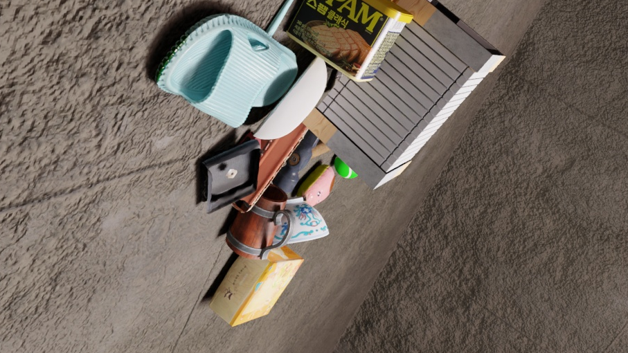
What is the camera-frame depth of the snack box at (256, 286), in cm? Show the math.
Opposite edges: (286, 246), (230, 326)
Actual size parallel to the image plane ≈ 19.4 cm
Apparent size = √((286 − 230)² + (326 − 246)²) = 98 px
Focal length ≈ 640 px
Depth = focal length × actual size ÷ apparent size = 640 × 19.4 ÷ 98 = 126.7 cm
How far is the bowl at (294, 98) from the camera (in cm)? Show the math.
Opposite edges: (324, 61), (259, 139)
Actual size parallel to the image plane ≈ 14.5 cm
Apparent size = √((324 − 259)² + (139 − 61)²) = 102 px
Depth = focal length × actual size ÷ apparent size = 640 × 14.5 ÷ 102 = 91.0 cm
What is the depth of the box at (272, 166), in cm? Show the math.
Opposite edges: (301, 123), (239, 211)
Actual size parallel to the image plane ≈ 17.2 cm
Apparent size = √((301 − 239)² + (211 − 123)²) = 108 px
Depth = focal length × actual size ÷ apparent size = 640 × 17.2 ÷ 108 = 101.9 cm
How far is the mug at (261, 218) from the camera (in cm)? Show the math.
Opposite edges: (229, 246), (287, 196)
Actual size parallel to the image plane ≈ 13.0 cm
Apparent size = √((287 − 229)² + (246 − 196)²) = 77 px
Depth = focal length × actual size ÷ apparent size = 640 × 13.0 ÷ 77 = 108.1 cm
